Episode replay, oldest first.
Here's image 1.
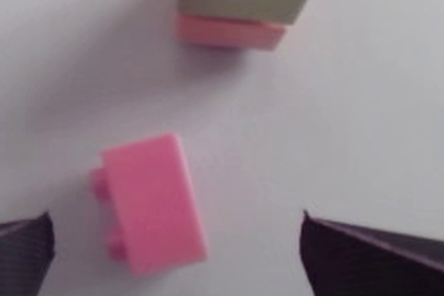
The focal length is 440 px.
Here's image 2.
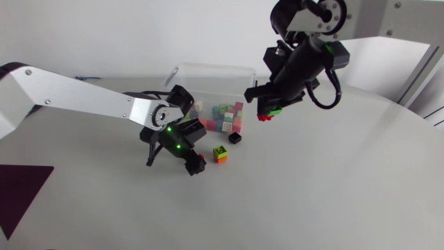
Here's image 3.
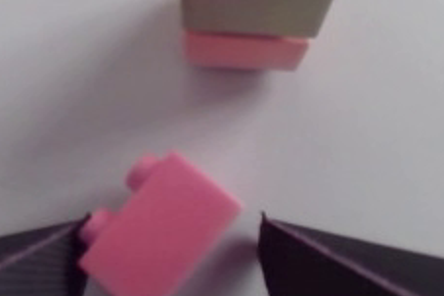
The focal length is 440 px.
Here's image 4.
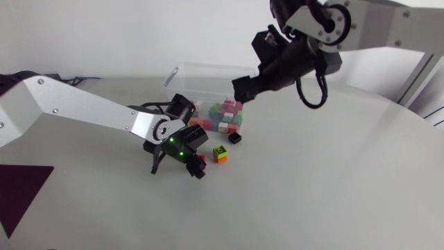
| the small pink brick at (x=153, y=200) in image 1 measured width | 0.8in |
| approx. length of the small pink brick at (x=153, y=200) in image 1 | 1.2in |
